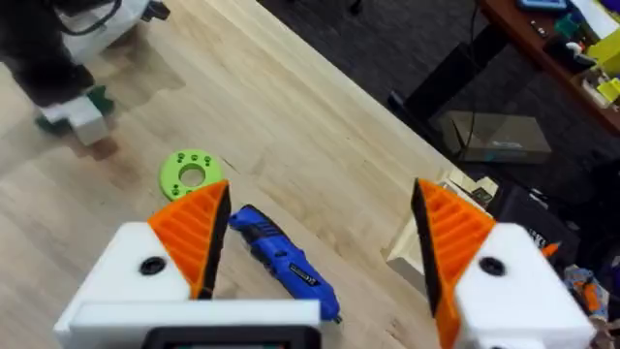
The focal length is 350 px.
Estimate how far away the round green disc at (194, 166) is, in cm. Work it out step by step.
Real size ≈ 8.5 cm
Edges: (159, 182), (215, 158)
Apparent size = √((215 − 159)² + (182 − 158)²) = 61 px
Depth = focal length × real size ÷ apparent size = 350 × 8.5 ÷ 61 = 48.8 cm
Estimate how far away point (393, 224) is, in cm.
62.4
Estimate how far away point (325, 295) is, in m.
0.490
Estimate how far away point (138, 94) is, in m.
0.570
